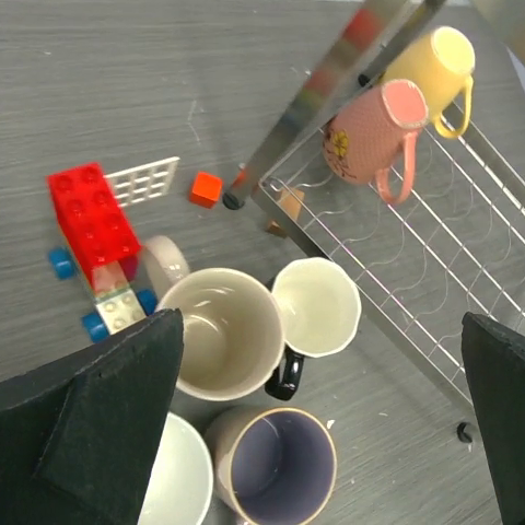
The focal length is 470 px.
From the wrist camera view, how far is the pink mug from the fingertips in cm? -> Approx. 33.6 cm.
